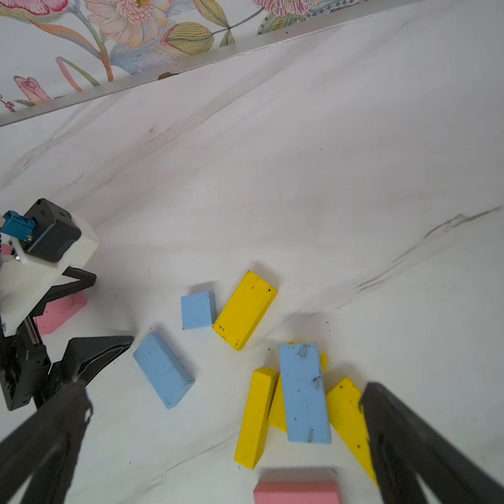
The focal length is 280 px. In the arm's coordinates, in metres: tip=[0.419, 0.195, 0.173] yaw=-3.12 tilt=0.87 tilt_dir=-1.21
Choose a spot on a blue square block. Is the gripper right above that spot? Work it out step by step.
Blue square block: pixel (198, 308)
Spot straight below the gripper: (286, 374)
Error right in the picture ≈ -0.081 m
Error up in the picture ≈ 0.050 m
Picture right, in the arm's axes = (cos(yaw), sin(yaw)) = (cos(-3.12), sin(-3.12)) = (-1.000, -0.022)
Picture up, in the arm's axes = (-sin(yaw), cos(yaw)) = (0.022, -1.000)
Move = error right · picture right + error up · picture up = -0.081 · (-1.000, -0.022) + 0.050 · (0.022, -1.000) = (0.082, -0.048) m
Target = tip + move = (0.419, 0.195) + (0.082, -0.048) = (0.501, 0.147) m
Length of the move = √(0.082² + (-0.048)²) = 0.095 m
Lined up (within 0.02 m)? 0.095 ≥ 0.02, so no
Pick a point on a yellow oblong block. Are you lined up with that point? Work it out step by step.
Yellow oblong block: pixel (263, 382)
Spot straight below the gripper: (286, 374)
Error right in the picture ≈ -0.018 m
Error up in the picture ≈ -0.006 m
Picture right, in the arm's axes = (cos(yaw), sin(yaw)) = (cos(-3.12), sin(-3.12)) = (-1.000, -0.022)
Picture up, in the arm's axes = (-sin(yaw), cos(yaw)) = (0.022, -1.000)
Move = error right · picture right + error up · picture up = -0.018 · (-1.000, -0.022) + (-0.006) · (0.022, -1.000) = (0.018, 0.006) m
Target = tip + move = (0.419, 0.195) + (0.018, 0.006) = (0.437, 0.201) m
Length of the move = √(0.018² + 0.006²) = 0.019 m
Lined up (within 0.02 m)? 0.019 < 0.02, so yes
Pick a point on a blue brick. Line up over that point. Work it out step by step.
Blue brick: pixel (168, 375)
Spot straight below the gripper: (286, 374)
Error right in the picture ≈ -0.110 m
Error up in the picture ≈ -0.005 m
Picture right, in the arm's axes = (cos(yaw), sin(yaw)) = (cos(-3.12), sin(-3.12)) = (-1.000, -0.022)
Picture up, in the arm's axes = (-sin(yaw), cos(yaw)) = (0.022, -1.000)
Move = error right · picture right + error up · picture up = -0.110 · (-1.000, -0.022) + (-0.005) · (0.022, -1.000) = (0.110, 0.007) m
Target = tip + move = (0.419, 0.195) + (0.110, 0.007) = (0.529, 0.202) m
Length of the move = √(0.110² + 0.007²) = 0.110 m
Lined up already (within 0.02 m)? 0.110 ≥ 0.02, so no
